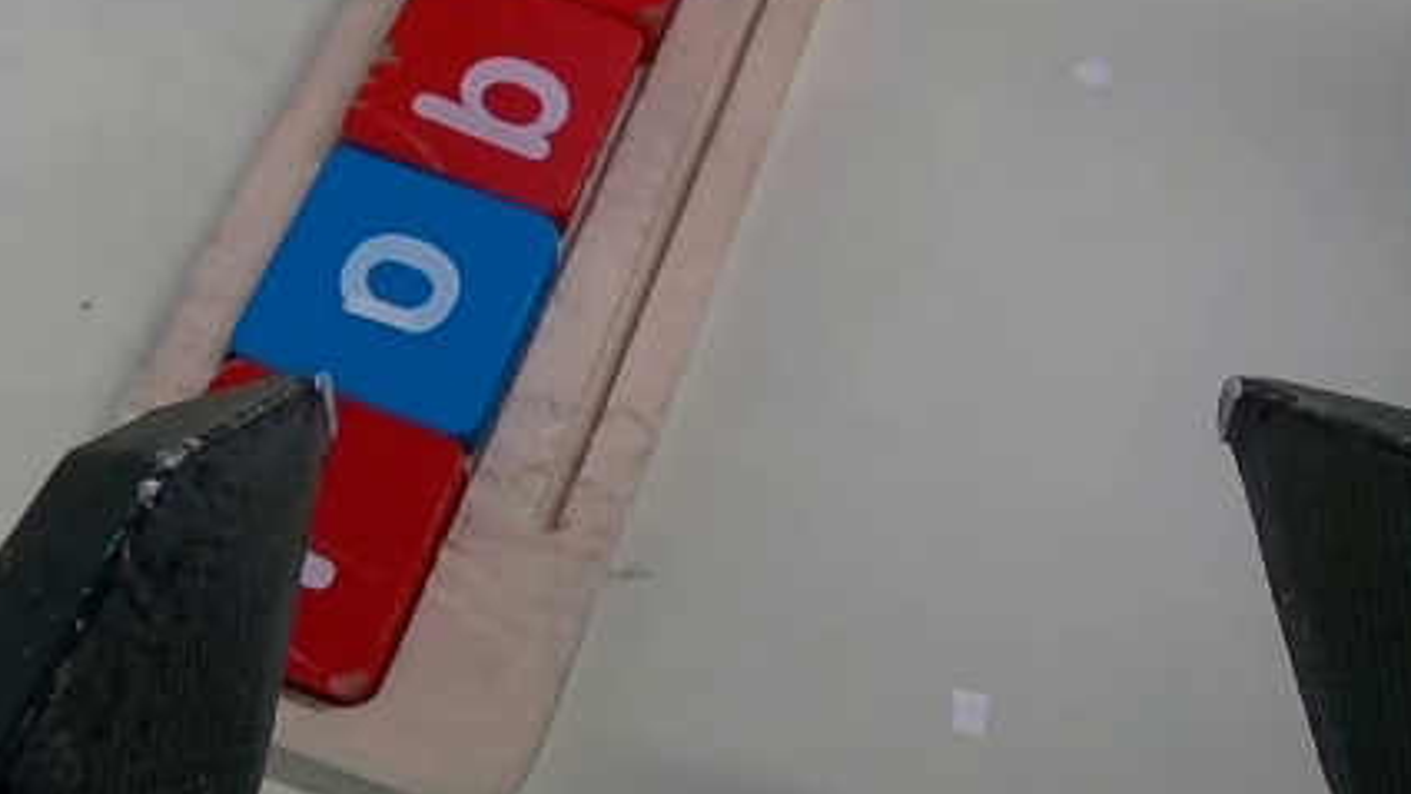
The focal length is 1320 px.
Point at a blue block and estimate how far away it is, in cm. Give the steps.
Pixel: (406, 287)
Opposite edges: (283, 244), (525, 337)
Apparent size = √((525 - 283)² + (337 - 244)²) = 259 px
True size ≈ 3.1 cm
Depth = focal length · true size / apparent size = 1320 · 3.1 / 259 = 15.8 cm
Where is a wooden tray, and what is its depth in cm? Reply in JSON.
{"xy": [449, 735], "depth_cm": 14.3}
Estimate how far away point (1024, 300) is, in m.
0.173
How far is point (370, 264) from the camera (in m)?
0.158
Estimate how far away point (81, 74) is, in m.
0.175
